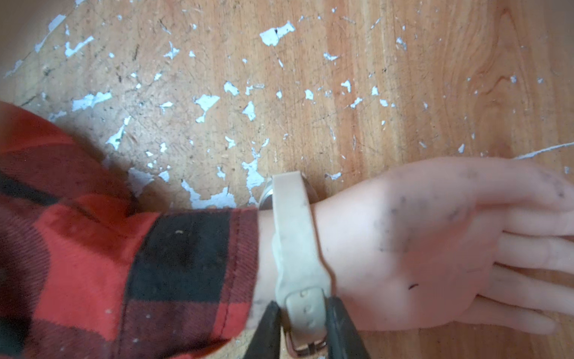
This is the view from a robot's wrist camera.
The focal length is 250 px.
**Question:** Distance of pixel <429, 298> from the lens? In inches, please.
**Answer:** ~4.5 inches.

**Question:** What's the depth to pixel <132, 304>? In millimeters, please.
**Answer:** ~96 millimeters.

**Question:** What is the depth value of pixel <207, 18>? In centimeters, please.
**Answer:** ~14.3 centimeters.

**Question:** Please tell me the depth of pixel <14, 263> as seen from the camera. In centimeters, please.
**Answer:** ~9.4 centimeters.

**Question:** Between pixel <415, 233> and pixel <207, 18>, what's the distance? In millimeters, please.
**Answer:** ~149 millimeters.

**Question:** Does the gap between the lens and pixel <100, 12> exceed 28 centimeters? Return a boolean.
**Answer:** False

